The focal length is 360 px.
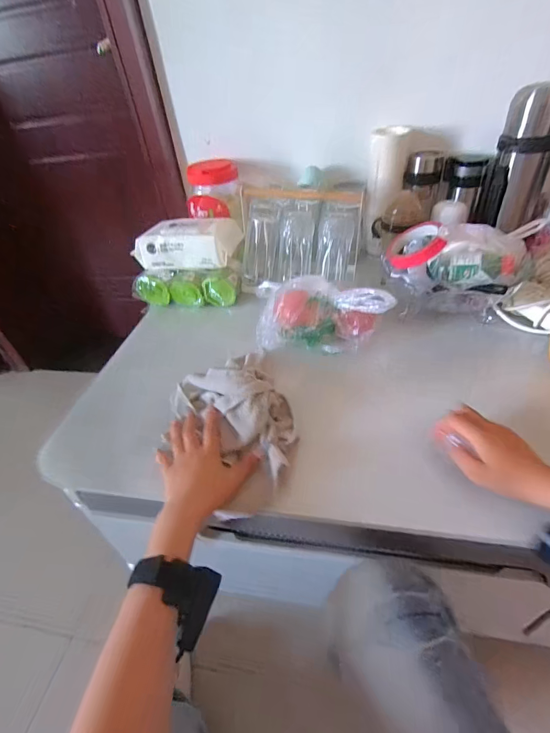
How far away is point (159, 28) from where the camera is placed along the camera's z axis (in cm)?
68.9

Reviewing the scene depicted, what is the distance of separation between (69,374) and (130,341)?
1.156 metres

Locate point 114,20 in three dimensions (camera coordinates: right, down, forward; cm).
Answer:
(-30.3, -65.2, 68.4)

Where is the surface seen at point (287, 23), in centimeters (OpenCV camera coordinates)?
(2.7, -71.7, 75.8)

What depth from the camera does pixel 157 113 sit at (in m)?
0.780

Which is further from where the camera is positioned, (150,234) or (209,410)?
(150,234)

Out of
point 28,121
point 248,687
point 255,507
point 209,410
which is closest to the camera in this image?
point 255,507

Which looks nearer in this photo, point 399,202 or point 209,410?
point 209,410

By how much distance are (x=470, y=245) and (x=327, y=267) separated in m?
0.240

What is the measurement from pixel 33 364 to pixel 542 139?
1768mm

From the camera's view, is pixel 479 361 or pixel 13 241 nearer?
pixel 479 361

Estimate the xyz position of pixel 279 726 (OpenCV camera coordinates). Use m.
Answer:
(0.009, 0.672, 0.677)

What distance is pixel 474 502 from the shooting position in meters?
0.510

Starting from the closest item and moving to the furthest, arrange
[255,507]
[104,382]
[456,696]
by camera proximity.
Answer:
[456,696]
[255,507]
[104,382]

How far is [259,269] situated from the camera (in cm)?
74.5

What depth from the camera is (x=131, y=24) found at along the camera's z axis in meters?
0.688

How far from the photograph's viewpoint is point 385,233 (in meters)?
0.761

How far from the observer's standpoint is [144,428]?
0.648 meters

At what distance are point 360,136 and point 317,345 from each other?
0.675 metres

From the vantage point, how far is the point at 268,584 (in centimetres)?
80.4

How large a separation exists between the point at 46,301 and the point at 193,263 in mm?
1040

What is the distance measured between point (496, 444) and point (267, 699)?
2.256ft

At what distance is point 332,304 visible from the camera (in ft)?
1.971
